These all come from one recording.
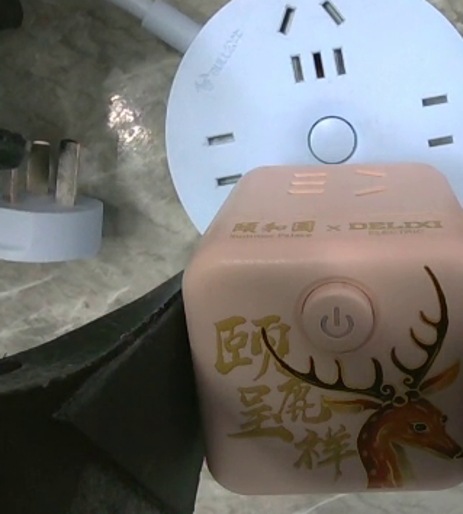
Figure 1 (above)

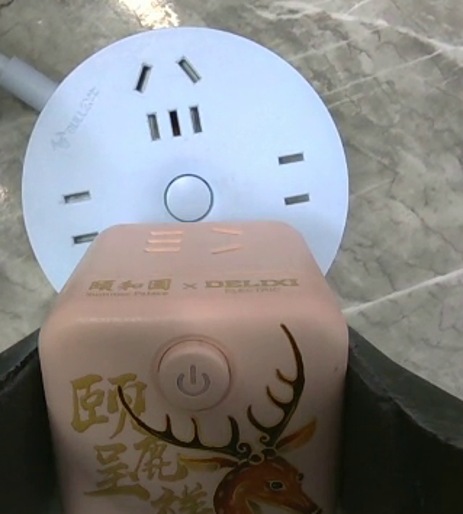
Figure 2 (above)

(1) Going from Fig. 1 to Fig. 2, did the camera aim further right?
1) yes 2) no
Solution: 1
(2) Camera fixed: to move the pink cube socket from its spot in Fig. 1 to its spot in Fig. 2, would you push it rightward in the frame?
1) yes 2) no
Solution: 2
